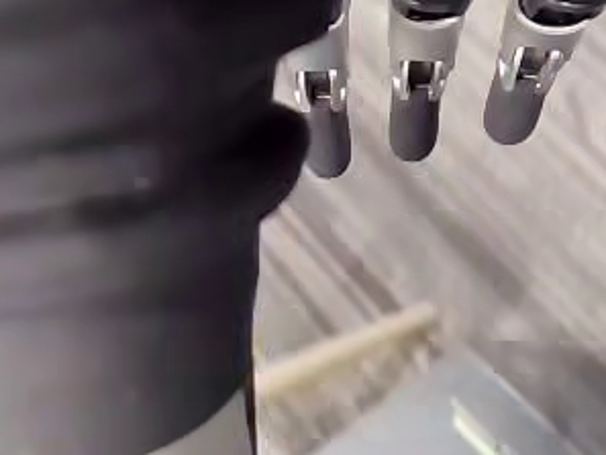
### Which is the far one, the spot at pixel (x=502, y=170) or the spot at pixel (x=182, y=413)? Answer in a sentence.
The spot at pixel (x=502, y=170) lies farther out.

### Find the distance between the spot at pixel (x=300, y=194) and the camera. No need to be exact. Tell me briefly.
28in or so.

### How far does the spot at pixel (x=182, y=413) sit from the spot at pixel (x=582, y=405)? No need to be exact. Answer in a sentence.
The distance is about 23in.

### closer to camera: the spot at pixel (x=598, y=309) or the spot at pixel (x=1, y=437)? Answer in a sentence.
The spot at pixel (x=1, y=437) sits closer.

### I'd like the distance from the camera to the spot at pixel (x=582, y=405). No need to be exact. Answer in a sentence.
The depth is 22in.

